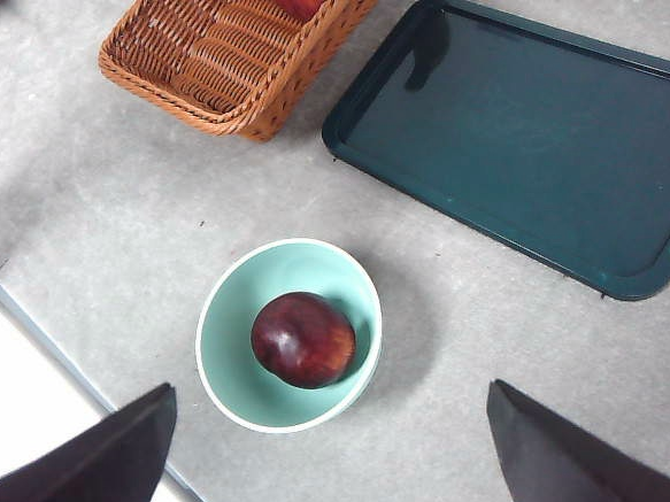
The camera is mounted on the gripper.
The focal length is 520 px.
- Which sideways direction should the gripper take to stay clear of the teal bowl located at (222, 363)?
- right
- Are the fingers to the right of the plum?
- yes
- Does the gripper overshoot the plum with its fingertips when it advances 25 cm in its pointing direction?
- yes
